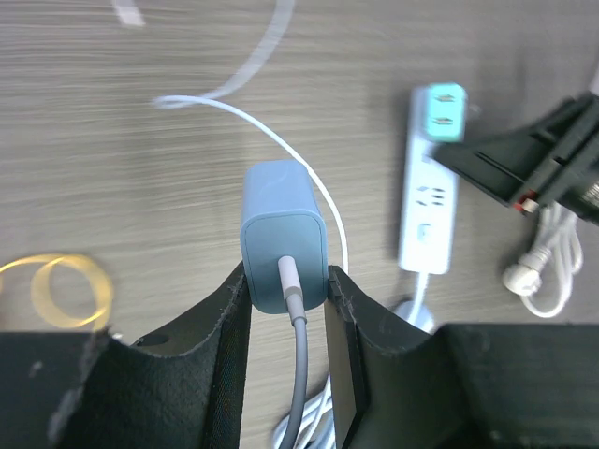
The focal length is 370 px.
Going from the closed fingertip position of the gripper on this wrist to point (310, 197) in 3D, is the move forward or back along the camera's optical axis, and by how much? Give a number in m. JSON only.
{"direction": "back", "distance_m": 0.026}

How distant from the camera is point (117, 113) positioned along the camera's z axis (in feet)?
0.994

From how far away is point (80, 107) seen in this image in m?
0.296

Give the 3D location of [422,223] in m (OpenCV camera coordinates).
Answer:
(0.114, -0.003, 0.342)

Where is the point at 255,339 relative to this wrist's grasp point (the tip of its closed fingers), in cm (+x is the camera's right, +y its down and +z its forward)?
(-4.0, 9.1, 20.8)

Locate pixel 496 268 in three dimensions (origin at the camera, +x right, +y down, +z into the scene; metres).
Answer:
(0.220, 0.048, 0.409)

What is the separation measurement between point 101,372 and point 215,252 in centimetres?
30.7

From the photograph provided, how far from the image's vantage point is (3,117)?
0.285 meters

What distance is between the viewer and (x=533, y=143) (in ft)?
0.949

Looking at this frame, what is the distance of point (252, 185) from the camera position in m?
0.133

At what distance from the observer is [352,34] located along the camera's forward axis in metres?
0.337

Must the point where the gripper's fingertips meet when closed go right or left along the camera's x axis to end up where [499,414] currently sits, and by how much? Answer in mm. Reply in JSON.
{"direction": "right", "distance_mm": 22}

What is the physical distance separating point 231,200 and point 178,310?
11.2 centimetres

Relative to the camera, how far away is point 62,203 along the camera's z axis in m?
0.303

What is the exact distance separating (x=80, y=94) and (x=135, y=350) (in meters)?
0.323

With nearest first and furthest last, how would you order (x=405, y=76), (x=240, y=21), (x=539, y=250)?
(x=240, y=21) < (x=405, y=76) < (x=539, y=250)

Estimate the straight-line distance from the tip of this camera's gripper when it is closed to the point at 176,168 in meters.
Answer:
0.211

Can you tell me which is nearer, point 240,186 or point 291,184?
point 291,184

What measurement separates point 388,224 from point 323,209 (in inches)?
2.81

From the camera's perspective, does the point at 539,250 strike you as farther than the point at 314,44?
Yes

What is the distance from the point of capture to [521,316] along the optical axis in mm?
426

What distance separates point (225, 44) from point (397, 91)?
0.166 meters

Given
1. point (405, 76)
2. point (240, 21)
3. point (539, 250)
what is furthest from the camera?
point (539, 250)

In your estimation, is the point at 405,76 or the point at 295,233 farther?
the point at 405,76

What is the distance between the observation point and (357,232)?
36.5 cm

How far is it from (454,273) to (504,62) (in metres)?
0.226

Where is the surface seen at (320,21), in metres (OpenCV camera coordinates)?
(0.018, -0.185, 0.329)
